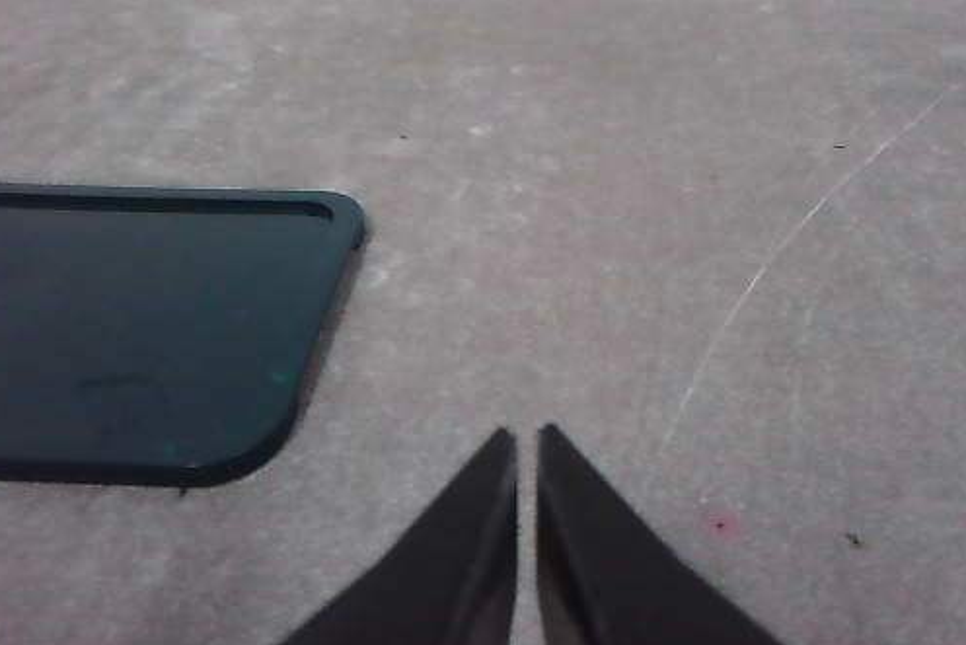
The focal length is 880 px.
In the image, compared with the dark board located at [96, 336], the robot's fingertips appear lower.
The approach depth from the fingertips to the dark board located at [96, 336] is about 0.180 meters.
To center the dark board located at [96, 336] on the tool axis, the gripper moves 0.153 meters to the left and 0.073 meters down.
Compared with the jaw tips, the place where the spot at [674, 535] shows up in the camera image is lower.
